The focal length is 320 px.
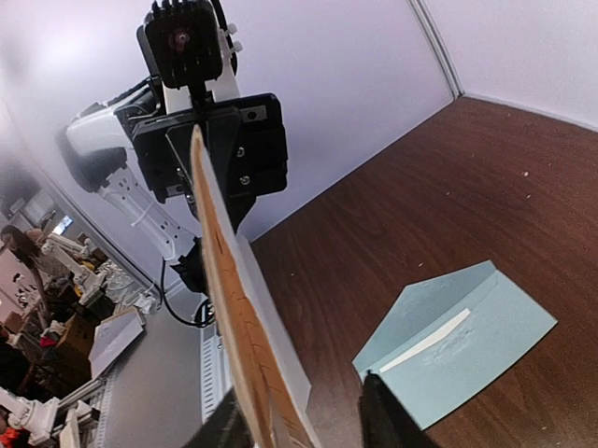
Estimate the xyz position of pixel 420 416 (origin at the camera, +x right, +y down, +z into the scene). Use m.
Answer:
(0.123, 0.206, 0.276)

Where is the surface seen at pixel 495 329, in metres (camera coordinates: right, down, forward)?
(0.216, 0.120, 0.298)

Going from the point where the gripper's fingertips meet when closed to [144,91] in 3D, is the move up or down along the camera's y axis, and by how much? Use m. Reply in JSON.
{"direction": "up", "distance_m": 0.197}

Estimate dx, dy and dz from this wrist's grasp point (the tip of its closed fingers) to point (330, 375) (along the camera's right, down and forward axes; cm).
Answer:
(3.3, 14.7, 29.0)

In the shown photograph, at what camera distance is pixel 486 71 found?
609 millimetres

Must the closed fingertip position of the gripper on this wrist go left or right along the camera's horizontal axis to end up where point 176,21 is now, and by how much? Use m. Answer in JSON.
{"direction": "left", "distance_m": 0.065}

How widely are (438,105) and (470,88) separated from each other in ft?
0.35

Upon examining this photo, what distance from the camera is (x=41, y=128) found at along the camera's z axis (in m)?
0.56

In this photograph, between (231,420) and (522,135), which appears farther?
(522,135)

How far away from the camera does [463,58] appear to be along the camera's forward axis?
0.66 metres

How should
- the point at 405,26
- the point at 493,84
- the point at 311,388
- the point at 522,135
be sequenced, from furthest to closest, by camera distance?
the point at 405,26 > the point at 493,84 > the point at 522,135 > the point at 311,388

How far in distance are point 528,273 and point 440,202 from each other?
0.21 meters

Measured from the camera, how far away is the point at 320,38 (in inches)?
25.39

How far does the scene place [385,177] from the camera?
64.7cm

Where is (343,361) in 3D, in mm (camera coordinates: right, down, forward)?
(52, 184, 388)

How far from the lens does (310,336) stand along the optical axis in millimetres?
452

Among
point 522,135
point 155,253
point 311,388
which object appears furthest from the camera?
point 155,253

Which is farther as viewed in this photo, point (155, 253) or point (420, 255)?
point (155, 253)

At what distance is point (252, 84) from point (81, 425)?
944 mm

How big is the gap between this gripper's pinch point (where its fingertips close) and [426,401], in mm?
271

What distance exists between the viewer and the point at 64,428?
53.6 centimetres

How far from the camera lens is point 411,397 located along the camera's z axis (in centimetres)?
29.9

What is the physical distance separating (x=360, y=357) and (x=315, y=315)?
0.13 meters

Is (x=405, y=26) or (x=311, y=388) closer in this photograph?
(x=311, y=388)

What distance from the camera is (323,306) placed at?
482mm

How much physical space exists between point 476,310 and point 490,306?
1.7 cm

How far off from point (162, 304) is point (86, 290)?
0.73m
